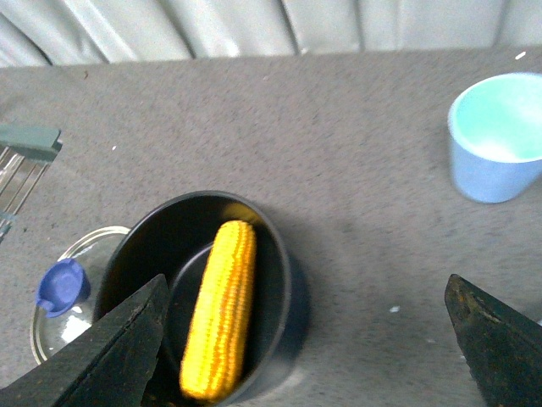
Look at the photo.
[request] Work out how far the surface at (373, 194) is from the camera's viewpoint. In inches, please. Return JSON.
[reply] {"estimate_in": 13.3}
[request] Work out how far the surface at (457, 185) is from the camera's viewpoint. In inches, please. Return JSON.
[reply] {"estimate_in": 11.9}
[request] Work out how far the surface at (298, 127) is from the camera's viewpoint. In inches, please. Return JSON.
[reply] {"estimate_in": 16.1}
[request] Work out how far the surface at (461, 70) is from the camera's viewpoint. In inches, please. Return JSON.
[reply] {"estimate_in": 14.3}
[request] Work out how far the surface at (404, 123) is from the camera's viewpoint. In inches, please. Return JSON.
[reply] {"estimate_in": 14.2}
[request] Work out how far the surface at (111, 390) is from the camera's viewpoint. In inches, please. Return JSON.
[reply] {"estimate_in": 2.8}
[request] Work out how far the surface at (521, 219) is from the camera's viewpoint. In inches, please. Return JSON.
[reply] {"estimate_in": 11.0}
